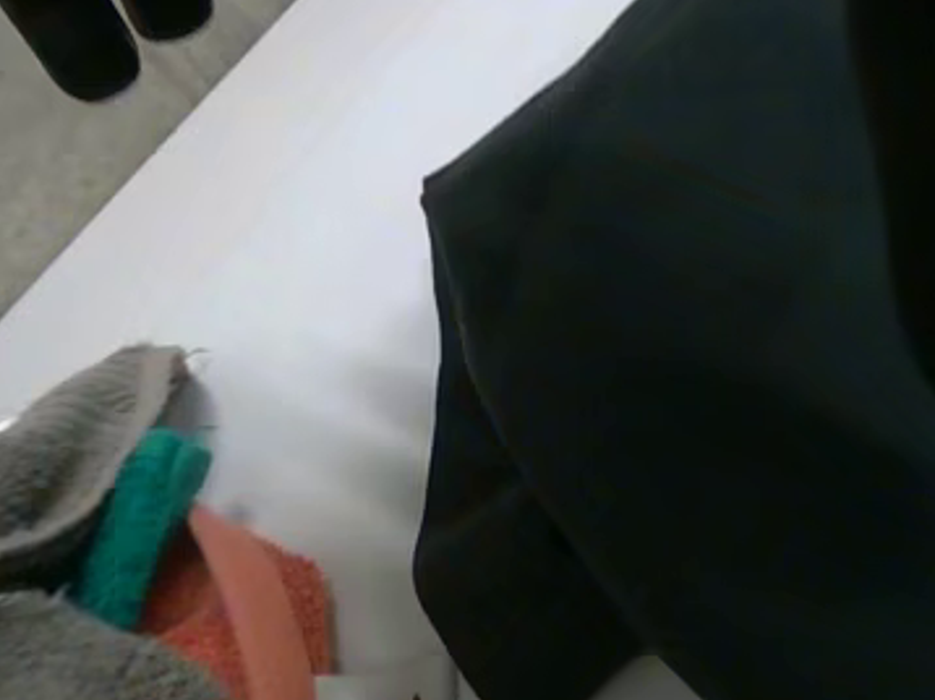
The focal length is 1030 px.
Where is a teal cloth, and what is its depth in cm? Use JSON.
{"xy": [147, 518], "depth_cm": 25.2}
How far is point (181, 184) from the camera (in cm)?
54.6
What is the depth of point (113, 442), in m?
0.269
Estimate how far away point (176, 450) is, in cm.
26.6
